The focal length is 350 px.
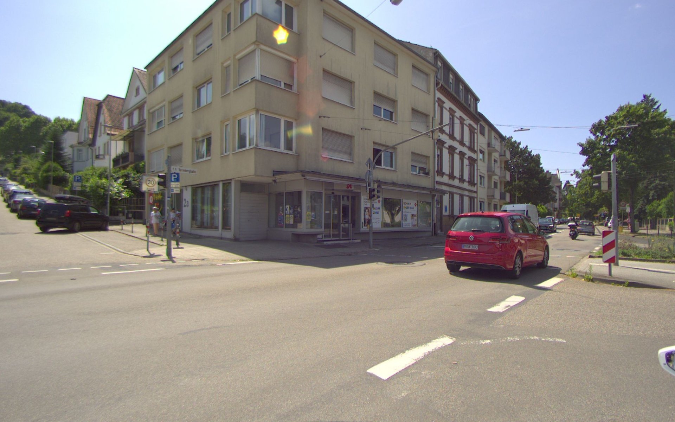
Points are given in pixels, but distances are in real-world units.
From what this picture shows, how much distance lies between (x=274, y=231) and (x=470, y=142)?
26203 mm

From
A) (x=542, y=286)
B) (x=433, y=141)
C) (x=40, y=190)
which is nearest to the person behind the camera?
(x=542, y=286)

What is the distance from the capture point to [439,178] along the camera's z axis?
2798 centimetres

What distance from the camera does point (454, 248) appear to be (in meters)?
8.12

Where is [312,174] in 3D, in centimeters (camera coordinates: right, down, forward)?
(-129, -173, 1587)

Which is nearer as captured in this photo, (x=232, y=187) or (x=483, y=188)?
(x=232, y=187)

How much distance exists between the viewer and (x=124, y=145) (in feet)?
126

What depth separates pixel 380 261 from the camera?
10.7m

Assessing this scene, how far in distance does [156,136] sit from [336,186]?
14.8 m

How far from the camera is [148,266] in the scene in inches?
386

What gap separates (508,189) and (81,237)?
54.5 m

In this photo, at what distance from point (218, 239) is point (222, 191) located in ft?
8.31

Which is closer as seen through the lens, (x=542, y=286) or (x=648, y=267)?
(x=542, y=286)

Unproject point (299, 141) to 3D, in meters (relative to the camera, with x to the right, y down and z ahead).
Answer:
(-2.03, -3.44, 17.31)

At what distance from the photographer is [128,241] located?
1637 centimetres

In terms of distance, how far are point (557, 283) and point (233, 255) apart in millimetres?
10045

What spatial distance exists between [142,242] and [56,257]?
16.5ft

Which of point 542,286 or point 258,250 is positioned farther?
point 258,250

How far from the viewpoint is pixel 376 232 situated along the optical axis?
21.5 meters

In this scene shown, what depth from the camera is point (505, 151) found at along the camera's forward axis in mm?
46533

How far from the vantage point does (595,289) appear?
6.89 meters

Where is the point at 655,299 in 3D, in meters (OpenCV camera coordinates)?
(5.66, 1.47, 6.20)

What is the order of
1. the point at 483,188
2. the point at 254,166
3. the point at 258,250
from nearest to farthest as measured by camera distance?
the point at 258,250
the point at 254,166
the point at 483,188
